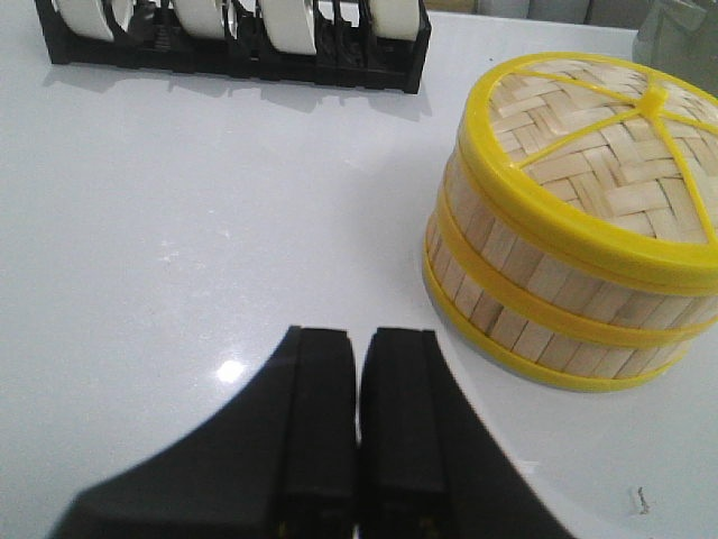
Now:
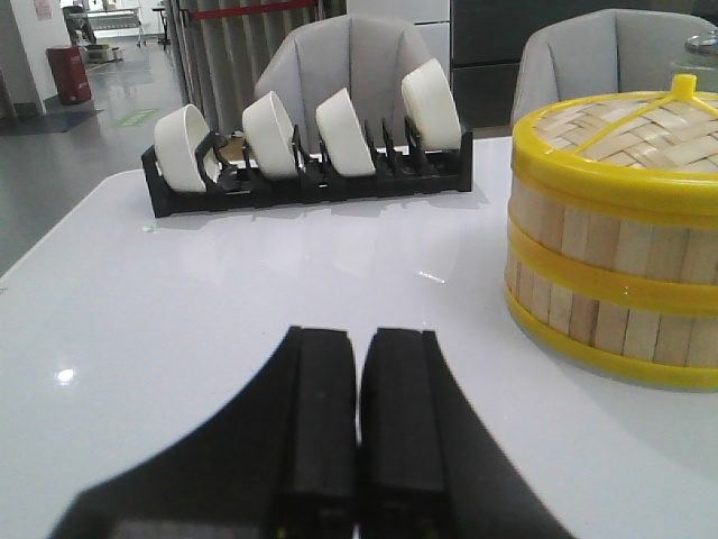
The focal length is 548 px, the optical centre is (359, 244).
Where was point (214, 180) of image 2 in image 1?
[125, 27]
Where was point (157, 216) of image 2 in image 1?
[54, 62]
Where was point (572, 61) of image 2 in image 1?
out of view
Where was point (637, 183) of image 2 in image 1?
[570, 229]
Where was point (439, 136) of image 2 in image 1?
[394, 24]
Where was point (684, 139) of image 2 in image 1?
[631, 180]
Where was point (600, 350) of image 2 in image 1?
[493, 342]
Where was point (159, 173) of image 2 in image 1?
[55, 8]
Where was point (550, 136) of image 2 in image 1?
[502, 126]
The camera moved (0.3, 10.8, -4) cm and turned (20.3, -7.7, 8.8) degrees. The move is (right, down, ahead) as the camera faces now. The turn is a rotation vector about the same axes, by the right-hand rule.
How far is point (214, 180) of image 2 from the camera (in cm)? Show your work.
Match in image 1: (125, 27)
Lens distortion: small
Corrected for the turn = (125, 27) rotated by (-20.3, 7.7, -8.8) degrees = (206, 264)
Shift in y = 264 - 180 = 84 px
Pixels from centre = 264 - 244 = 20 px
Depth = (focal length · move down - pixels from centre · move ahead) / shift = (548 · 10.8 - 20 · (-4)) / 84 = (5918.4 - (-80)) / 84 = 5998.4 / 84 = 71.4 cm
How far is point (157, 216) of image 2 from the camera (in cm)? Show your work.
Match in image 1: (54, 62)
Lens distortion: small
Corrected for the turn = (54, 62) rotated by (-20.3, 7.7, -8.8) degrees = (146, 305)
Shift in y = 305 - 216 = 89 px
Pixels from centre = 305 - 244 = 61 px
Depth = (focal length · move down - pixels from centre · move ahead) / shift = (548 · 10.8 - 61 · (-4)) / 89 = (5918.4 - (-244)) / 89 = 6162.4 / 89 = 69.2 cm
